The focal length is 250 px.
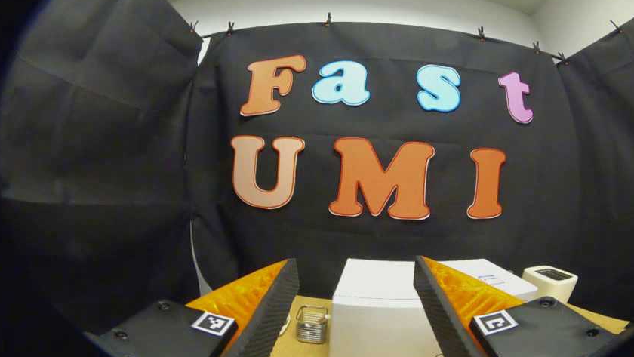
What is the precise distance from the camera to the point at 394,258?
0.775 meters

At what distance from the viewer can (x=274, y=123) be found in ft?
3.034

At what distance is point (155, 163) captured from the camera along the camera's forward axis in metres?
0.808

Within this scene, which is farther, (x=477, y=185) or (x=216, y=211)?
(x=216, y=211)

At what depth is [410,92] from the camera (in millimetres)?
825

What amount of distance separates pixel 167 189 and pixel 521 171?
138.5 centimetres

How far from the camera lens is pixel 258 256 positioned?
3.088ft

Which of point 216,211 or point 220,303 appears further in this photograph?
point 216,211

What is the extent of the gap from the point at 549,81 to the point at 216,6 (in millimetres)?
2608

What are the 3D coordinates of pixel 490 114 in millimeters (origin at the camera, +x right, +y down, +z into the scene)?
(657, -267, 717)

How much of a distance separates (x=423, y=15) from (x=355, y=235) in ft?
5.643

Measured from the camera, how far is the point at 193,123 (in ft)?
3.250

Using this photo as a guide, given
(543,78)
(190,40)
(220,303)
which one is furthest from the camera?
(190,40)

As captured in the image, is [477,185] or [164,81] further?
[164,81]

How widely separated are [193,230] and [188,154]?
1.286 ft

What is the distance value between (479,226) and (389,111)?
0.585 metres

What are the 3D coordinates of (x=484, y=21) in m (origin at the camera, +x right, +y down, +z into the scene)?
(1.251, -1.357, 1.126)

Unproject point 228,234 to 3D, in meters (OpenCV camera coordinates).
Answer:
(-0.401, 0.287, 1.009)

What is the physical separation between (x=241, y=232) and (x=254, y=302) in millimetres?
917

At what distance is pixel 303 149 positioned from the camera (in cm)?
89.3

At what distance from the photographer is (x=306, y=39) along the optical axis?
98.0cm

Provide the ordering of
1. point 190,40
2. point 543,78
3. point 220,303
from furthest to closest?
point 190,40 → point 543,78 → point 220,303

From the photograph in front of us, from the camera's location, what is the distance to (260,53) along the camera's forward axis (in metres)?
1.007
